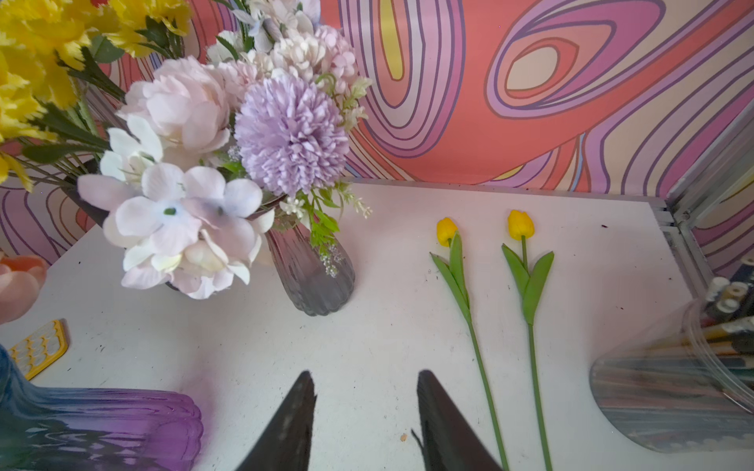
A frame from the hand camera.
**Question:** Please state the horizontal and vertical adjustment that aligns the gripper's axis with the purple vase seen at <66, 429>. I need it in cm. A rough figure will do.
**Answer:** That's 25 centimetres left and 14 centimetres down.

**Question:** how far left right up down to get on the pencil cup seen at <674, 395>
I need it in cm. A rough figure will do.
**Answer:** Move 23 centimetres right and 10 centimetres down.

**Question:** Compute the lateral displacement of the green stem seen at <532, 355> from the center of the fingertips. I need it in cm. A rough figure will do.
**Answer:** About 20 centimetres right.

**Question:** Measure the sideways offset of the laid yellow tulip seen at <446, 226> from the jaws. I need it in cm. A rough figure will do.
**Answer:** Should be 13 centimetres right.

**Question:** How much more must the gripper move forward for its fingers to be level with the pencil cup seen at <674, 395>? I need it in cm. A rough figure will do.
**Answer:** The pencil cup seen at <674, 395>: 7 centimetres.

**Question:** The green stem seen at <532, 355> — depth? I need it in cm. A rough figure will do.
**Answer:** Approximately 32 centimetres.

